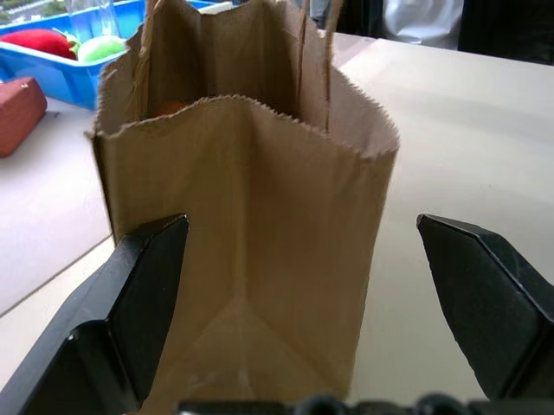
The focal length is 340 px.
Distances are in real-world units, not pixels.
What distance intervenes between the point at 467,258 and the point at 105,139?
3.39 inches

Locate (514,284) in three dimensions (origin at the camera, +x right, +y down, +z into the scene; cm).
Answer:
(4.5, 1.4, 6.4)

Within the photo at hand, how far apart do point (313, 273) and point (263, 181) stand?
3.7 cm

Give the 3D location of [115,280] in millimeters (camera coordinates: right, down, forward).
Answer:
(-31, 13, 64)

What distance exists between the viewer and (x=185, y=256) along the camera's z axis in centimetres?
12.1

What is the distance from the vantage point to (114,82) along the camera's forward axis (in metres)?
0.109

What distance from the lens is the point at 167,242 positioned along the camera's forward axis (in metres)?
0.085

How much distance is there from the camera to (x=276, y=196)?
11.7 cm

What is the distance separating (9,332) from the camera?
0.628ft

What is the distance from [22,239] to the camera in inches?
9.54

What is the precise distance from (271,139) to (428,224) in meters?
0.052

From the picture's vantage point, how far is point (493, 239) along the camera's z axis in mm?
75

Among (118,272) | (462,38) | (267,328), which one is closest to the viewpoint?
(118,272)

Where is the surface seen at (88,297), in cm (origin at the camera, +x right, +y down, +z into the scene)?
(-3.4, 1.6, 6.1)

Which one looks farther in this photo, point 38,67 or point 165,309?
point 38,67

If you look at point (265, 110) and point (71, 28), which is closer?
point (265, 110)

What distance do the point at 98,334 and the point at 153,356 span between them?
0.066 feet

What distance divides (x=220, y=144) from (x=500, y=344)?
9.0cm

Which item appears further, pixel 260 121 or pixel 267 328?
pixel 267 328

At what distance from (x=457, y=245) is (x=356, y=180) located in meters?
0.029

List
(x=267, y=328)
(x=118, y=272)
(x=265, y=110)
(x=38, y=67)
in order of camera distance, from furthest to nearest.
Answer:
(x=38, y=67), (x=267, y=328), (x=265, y=110), (x=118, y=272)

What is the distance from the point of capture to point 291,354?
0.518 ft

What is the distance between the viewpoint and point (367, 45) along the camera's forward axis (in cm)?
68.2
